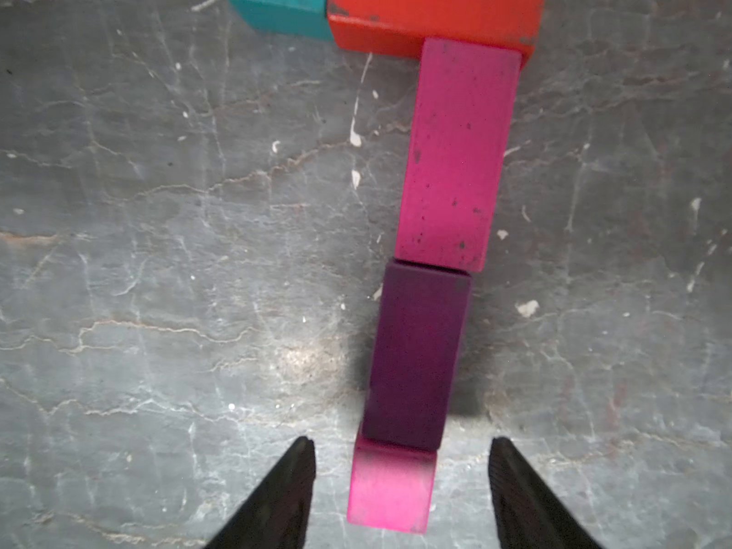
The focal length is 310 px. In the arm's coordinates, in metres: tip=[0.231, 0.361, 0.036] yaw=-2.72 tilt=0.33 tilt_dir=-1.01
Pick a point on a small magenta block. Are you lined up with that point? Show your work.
Small magenta block: at (393, 489)
Where the gripper would land: (409, 427)
Offset right in the picture ~ -0.005 m
Offset up in the picture ~ -0.022 m
Picture right, in the arm's axes = (cos(yaw), sin(yaw)) = (cos(-2.72), sin(-2.72)) = (-0.912, -0.409)
Picture up, in the arm's axes = (-sin(yaw), cos(yaw)) = (0.409, -0.912)
Move = offset right * picture right + offset up * picture up = -0.005 * (-0.912, -0.409) + (-0.022) * (0.409, -0.912) = (-0.004, 0.022) m
Target = tip + move = (0.231, 0.361) + (-0.004, 0.022) = (0.227, 0.383) m
Length of the move = sqrt((-0.004)**2 + 0.022**2) = 0.022 m
Lined up (within 0.02 m)? 0.022 >= 0.02, so no
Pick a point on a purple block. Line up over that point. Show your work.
Purple block: at (418, 361)
Where the gripper would land: (409, 427)
Offset right in the picture ~ 0.003 m
Offset up in the picture ~ 0.022 m
Picture right, in the arm's axes = (cos(yaw), sin(yaw)) = (cos(-2.72), sin(-2.72)) = (-0.912, -0.409)
Picture up, in the arm's axes = (-sin(yaw), cos(yaw)) = (0.409, -0.912)
Move = offset right * picture right + offset up * picture up = 0.003 * (-0.912, -0.409) + 0.022 * (0.409, -0.912) = (0.006, -0.021) m
Target = tip + move = (0.231, 0.361) + (0.006, -0.021) = (0.237, 0.340) m
Length of the move = sqrt(0.006**2 + (-0.021)**2) = 0.022 m
Lined up already (within 0.02 m)? 0.022 >= 0.02, so no
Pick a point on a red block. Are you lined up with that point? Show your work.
Red block: at (434, 24)
Where the gripper would land: (409, 427)
Offset right in the picture ~ 0.006 m
Offset up in the picture ~ 0.116 m
Picture right, in the arm's axes = (cos(yaw), sin(yaw)) = (cos(-2.72), sin(-2.72)) = (-0.912, -0.409)
Picture up, in the arm's axes = (-sin(yaw), cos(yaw)) = (0.409, -0.912)
Move = offset right * picture right + offset up * picture up = 0.006 * (-0.912, -0.409) + 0.116 * (0.409, -0.912) = (0.042, -0.108) m
Target = tip + move = (0.231, 0.361) + (0.042, -0.108) = (0.273, 0.253) m
Length of the move = sqrt(0.042**2 + (-0.108)**2) = 0.116 m
Lined up (within 0.02 m)? 0.116 >= 0.02, so no
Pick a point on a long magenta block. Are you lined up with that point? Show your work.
Long magenta block: at (458, 152)
Where the gripper would land: (409, 427)
Offset right in the picture ~ 0.013 m
Offset up in the picture ~ 0.084 m
Picture right, in the arm's axes = (cos(yaw), sin(yaw)) = (cos(-2.72), sin(-2.72)) = (-0.912, -0.409)
Picture up, in the arm's axes = (-sin(yaw), cos(yaw)) = (0.409, -0.912)
Move = offset right * picture right + offset up * picture up = 0.013 * (-0.912, -0.409) + 0.084 * (0.409, -0.912) = (0.022, -0.082) m
Target = tip + move = (0.231, 0.361) + (0.022, -0.082) = (0.253, 0.279) m
Length of the move = sqrt(0.022**2 + (-0.082)**2) = 0.085 m
Lined up (within 0.02 m)? 0.085 >= 0.02, so no
